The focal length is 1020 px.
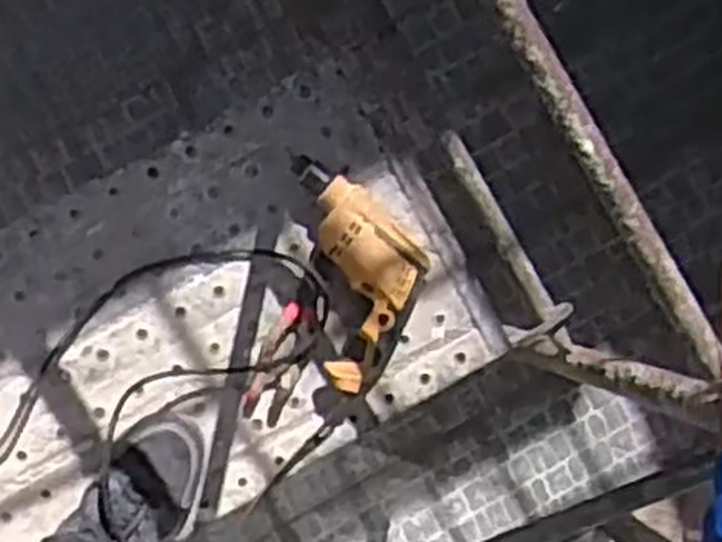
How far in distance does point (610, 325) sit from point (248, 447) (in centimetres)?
116.1

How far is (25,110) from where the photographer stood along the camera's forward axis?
206.1cm

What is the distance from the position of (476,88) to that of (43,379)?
4.081 feet

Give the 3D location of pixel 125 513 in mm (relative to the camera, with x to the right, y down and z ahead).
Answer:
(-259, 266, 1122)

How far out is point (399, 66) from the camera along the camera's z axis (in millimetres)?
1222

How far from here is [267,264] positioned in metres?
1.215

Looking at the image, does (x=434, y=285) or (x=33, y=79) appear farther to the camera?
(x=33, y=79)

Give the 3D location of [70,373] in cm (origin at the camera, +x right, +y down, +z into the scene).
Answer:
(-33.7, 11.9, 118.3)

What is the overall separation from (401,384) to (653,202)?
111.5cm

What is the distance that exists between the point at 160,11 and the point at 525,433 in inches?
45.45

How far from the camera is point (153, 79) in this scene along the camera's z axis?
2.066 meters

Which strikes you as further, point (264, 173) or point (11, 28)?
point (11, 28)

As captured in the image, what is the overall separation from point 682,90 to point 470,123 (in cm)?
46.4

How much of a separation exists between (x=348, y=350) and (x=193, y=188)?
263mm

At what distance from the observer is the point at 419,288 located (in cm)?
121.7

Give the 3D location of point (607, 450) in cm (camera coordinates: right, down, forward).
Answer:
(53.1, 38.7, 221.0)

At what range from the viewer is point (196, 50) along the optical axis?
6.804ft

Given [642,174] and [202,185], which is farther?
[642,174]

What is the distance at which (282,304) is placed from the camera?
1.212 metres

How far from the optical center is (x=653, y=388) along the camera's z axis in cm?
103.8

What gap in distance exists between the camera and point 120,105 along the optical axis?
2.070 m
